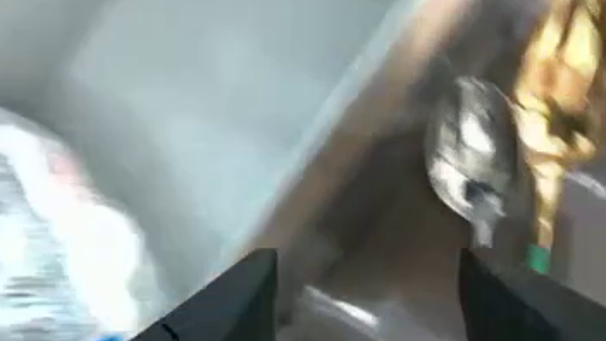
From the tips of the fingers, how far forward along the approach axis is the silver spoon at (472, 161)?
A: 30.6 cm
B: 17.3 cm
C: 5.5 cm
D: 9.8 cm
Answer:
D
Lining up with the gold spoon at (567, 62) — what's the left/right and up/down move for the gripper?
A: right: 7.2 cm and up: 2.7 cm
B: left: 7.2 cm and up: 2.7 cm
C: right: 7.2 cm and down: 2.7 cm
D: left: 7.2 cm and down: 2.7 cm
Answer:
A
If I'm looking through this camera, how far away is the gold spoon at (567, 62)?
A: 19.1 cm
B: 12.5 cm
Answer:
A
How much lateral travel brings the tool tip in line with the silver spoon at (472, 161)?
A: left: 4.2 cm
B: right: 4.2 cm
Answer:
B
